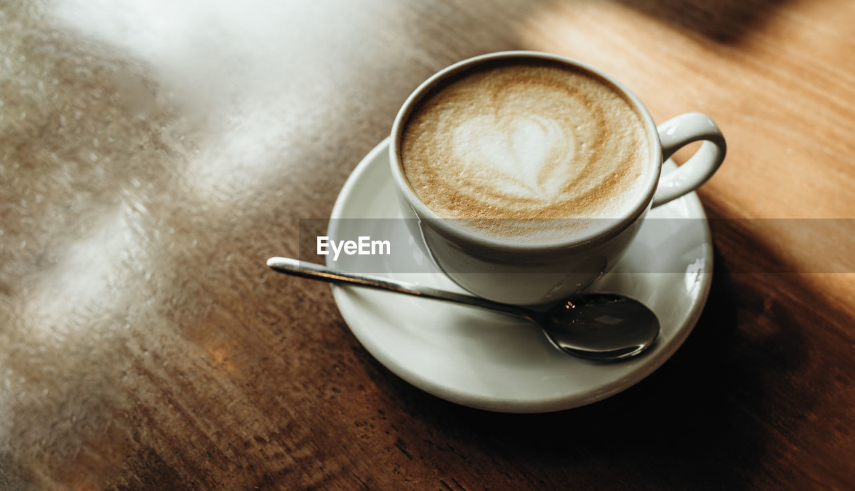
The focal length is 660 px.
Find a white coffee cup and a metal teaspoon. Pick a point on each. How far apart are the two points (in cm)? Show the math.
White coffee cup: at (568, 254), depth ≈ 21.4 cm
Metal teaspoon: at (558, 322), depth ≈ 24.5 cm
Offset across the image ≈ 2.6 cm
Depth offset = 24.5 - 21.4 = 3.1 cm
Distance = √(offset across the image² + depth offset²) = √(2.6² + 3.1²) = 4.0 cm
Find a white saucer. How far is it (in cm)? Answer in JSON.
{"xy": [507, 341], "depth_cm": 24.6}
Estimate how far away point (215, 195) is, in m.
0.302
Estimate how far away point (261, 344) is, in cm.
25.7
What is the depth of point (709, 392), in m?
0.234
